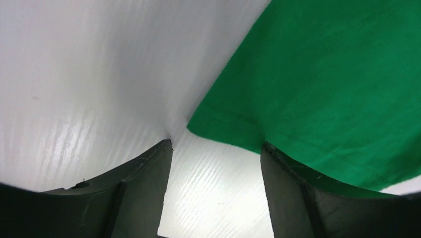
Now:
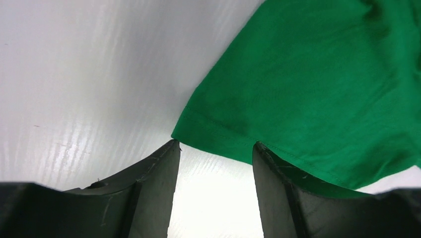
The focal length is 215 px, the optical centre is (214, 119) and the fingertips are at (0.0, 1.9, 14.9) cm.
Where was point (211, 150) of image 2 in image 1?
[231, 143]
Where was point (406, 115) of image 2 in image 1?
out of view
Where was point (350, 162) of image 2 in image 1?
[388, 154]
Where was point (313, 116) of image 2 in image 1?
[347, 104]
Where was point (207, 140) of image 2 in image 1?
[227, 134]
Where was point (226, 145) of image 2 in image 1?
[248, 138]
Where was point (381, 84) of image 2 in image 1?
out of view
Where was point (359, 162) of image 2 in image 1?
[398, 153]
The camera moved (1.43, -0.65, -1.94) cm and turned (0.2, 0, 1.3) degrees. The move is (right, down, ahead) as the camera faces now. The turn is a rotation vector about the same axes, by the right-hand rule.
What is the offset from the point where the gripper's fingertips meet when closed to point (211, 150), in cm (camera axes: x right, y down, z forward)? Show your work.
Match in image 1: (231, 143)
Lens distortion: small
Corrected for the turn = (231, 143) rotated by (-0.2, 0, -1.3) degrees = (232, 143)
Parallax in x = 232 - 211 = 21 px
Pixels from centre = 232 - 214 = 18 px
Depth = (focal length * move right - pixels from centre * move ahead) / parallax = (215 * 1.43 - 18 * (-1.94)) / 21 = (307.45 - (-34.92)) / 21 = 342.37 / 21 = 16.3 cm
Right of the camera = (x - centre x) * depth / focal length = (211 - 214) * 16.3 / 215 = -0.2 cm
Down from the camera = (y - centre y) * depth / focal length = (150 - 119) * 16.3 / 215 = 2.4 cm
From the fingertips = (right, down, depth) - fingertips = (-0.2, 2.4, 16.3) - (0.0, 1.9, 14.9) = (-0.2, 0.5, 1.4) cm
Between the fingers? maybe
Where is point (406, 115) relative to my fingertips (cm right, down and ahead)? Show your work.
Match in image 1: out of view, so can't triangulate
Estimated depth ≈ 16.3 cm
Right of the camera ≈ 14.8 cm
Down from the camera ≈ -0.2 cm
From the fingertips = (right, down, depth) - fingertips = (14.8, -0.2, 16.3) - (0.0, 1.9, 14.9) = (14.8, -2.1, 1.4) cm
Between the fingers? no
